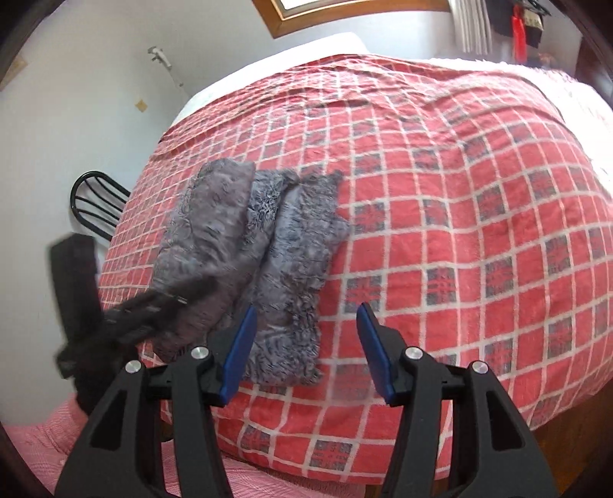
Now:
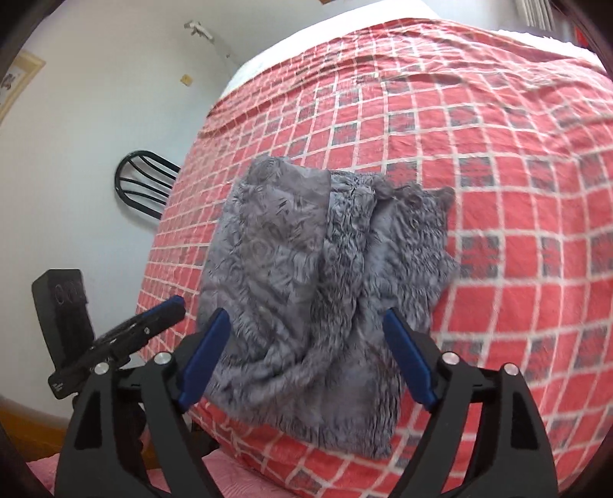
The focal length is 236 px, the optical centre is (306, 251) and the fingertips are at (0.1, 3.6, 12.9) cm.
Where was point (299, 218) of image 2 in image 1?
[232, 188]
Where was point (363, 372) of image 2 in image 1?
[282, 295]
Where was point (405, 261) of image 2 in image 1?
[305, 216]
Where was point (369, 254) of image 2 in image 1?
[281, 216]
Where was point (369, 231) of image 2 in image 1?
[280, 202]
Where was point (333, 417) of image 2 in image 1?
[266, 342]
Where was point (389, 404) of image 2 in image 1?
[307, 321]
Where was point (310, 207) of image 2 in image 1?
[240, 181]
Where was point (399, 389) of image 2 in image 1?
[312, 306]
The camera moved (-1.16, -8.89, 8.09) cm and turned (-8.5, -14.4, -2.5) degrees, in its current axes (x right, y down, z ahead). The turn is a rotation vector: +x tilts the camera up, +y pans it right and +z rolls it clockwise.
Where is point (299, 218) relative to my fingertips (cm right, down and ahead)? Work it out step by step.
In image 1: (232, 188)
Lens distortion: too large to triangulate
Estimated depth ≈ 19.8 cm
Right of the camera = (x - centre x) * depth / focal length = (299 - 306) * 19.8 / 236 = -0.6 cm
Down from the camera = (y - centre y) * depth / focal length = (218 - 251) * 19.8 / 236 = -2.8 cm
From the fingertips = (right, down, depth) - fingertips = (-0.6, -2.8, 19.8) - (0.1, 3.6, 12.9) = (-0.7, -6.4, 6.9) cm
If I closed now, would that point be between the fingertips? no
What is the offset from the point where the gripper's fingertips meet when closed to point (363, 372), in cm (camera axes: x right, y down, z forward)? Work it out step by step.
In image 1: (282, 295)
Lens distortion: too large to triangulate
Estimated depth ≈ 18.5 cm
Right of the camera ≈ 5.1 cm
Down from the camera ≈ 10.8 cm
From the fingertips = (right, down, depth) - fingertips = (5.1, 10.8, 18.5) - (0.1, 3.6, 12.9) = (5.0, 7.2, 5.6) cm
If I closed now, would that point be between the fingertips? no
